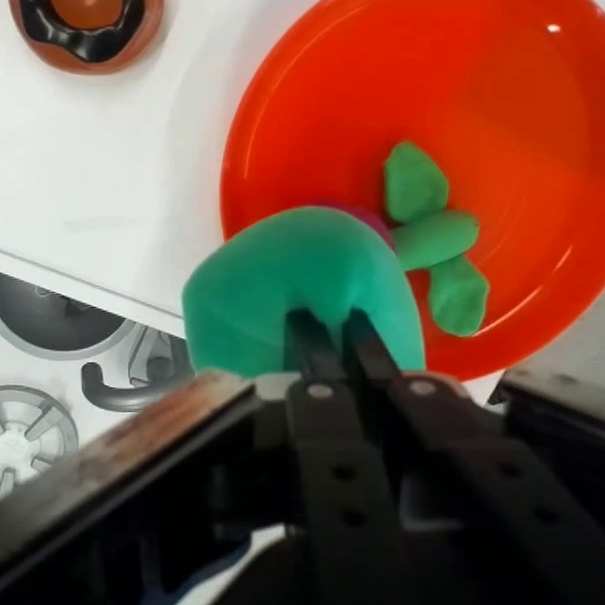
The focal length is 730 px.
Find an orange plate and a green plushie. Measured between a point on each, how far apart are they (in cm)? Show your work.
Orange plate: pixel (458, 54), depth ≈ 30.5 cm
Green plushie: pixel (418, 189), depth ≈ 30.9 cm
Difference in the image plane ≈ 5.8 cm
Depth difference = 30.9 - 30.5 = 0.4 cm
Straight-line distance = √(difference in the image plane² + depth difference²) = √(5.8² + 0.4²) = 5.8 cm
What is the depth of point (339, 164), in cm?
31.7
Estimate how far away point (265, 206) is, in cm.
31.9
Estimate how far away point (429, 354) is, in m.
0.34
